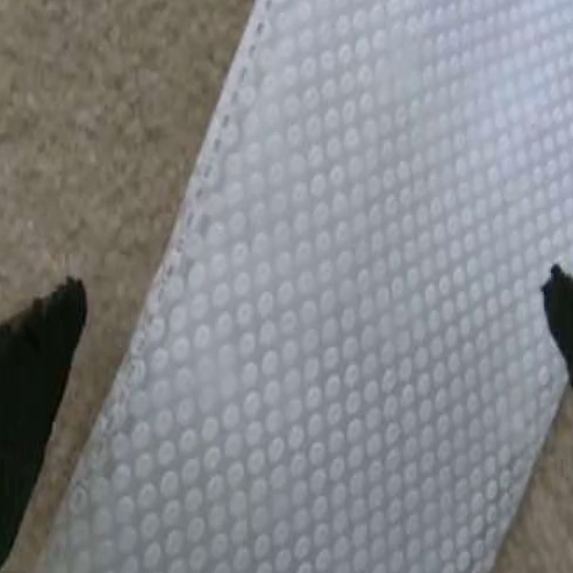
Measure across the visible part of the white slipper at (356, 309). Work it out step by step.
Physical size ~ 10.4 cm
Edge pixels: (173, 238), (562, 390)
Apparent size = sqrt((562 - 173)**2 + (390 - 238)**2) = 418 px
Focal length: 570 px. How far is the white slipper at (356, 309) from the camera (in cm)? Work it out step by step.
Distance = focal length * physical size / apparent size = 570 * 10.4 / 418 = 14.2 cm
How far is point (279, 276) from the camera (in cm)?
13.1
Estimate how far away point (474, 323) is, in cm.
14.1
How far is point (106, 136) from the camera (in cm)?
13.9
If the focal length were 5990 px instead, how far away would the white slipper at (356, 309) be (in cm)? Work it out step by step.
Distance = focal length * physical size / apparent size = 5990 * 10.4 / 418 = 149.0 cm
